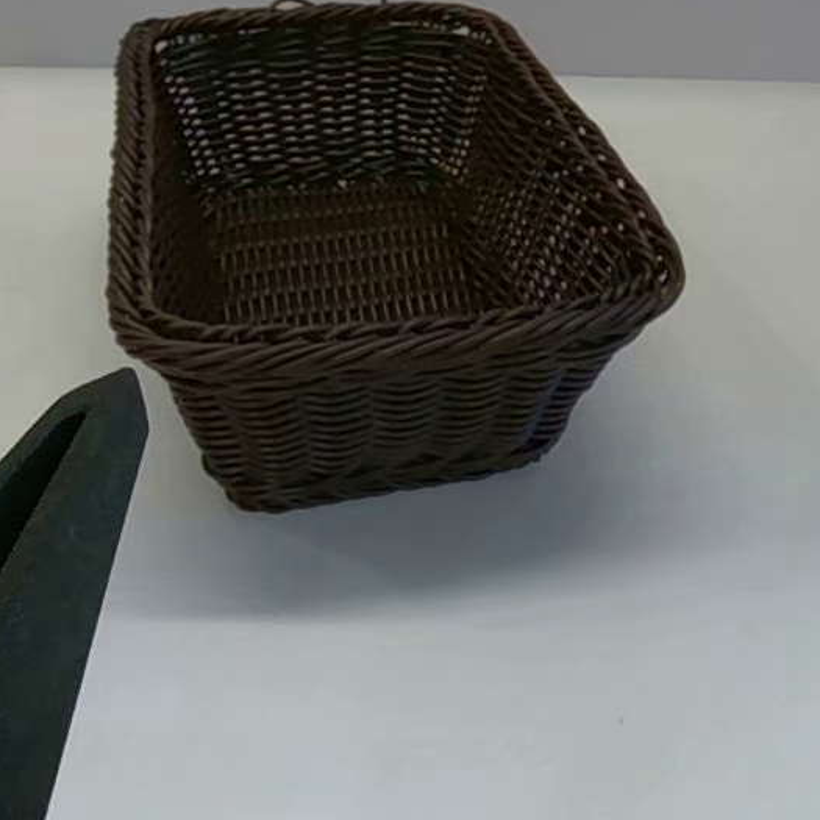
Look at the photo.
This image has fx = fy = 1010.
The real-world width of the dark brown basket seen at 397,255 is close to 20 cm.
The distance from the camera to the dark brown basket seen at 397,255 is 53 cm.
